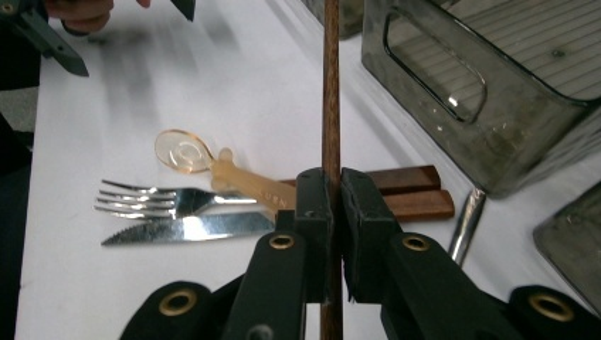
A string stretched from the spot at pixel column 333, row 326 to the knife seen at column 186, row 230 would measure 128 mm.
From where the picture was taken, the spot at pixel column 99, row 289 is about 173 mm away.
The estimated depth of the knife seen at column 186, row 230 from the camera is 184 mm.
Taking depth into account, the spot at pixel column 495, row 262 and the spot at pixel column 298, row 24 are 252 mm apart.
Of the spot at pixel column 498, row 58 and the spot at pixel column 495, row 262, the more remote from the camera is the spot at pixel column 495, row 262.
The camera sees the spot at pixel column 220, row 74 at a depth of 265 mm.
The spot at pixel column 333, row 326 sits 81 mm from the camera.
